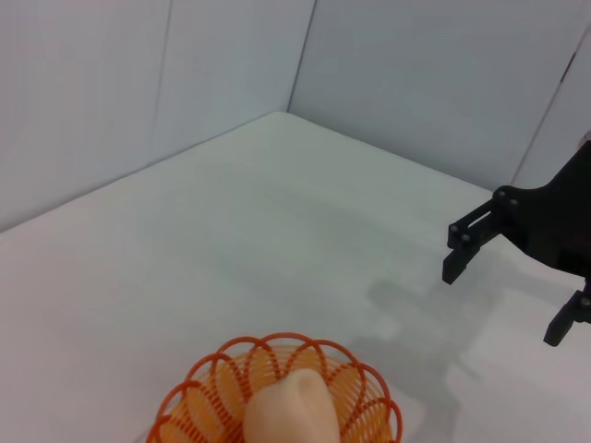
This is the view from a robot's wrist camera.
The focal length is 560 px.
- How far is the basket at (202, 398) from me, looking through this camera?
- 33.2 cm
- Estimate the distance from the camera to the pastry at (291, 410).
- 30.2 cm
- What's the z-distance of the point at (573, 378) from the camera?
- 51.1 cm
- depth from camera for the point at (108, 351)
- 39.9 cm
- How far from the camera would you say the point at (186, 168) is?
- 67.3 cm
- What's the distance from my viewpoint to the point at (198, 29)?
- 61.6 cm
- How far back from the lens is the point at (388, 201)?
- 74.1 cm
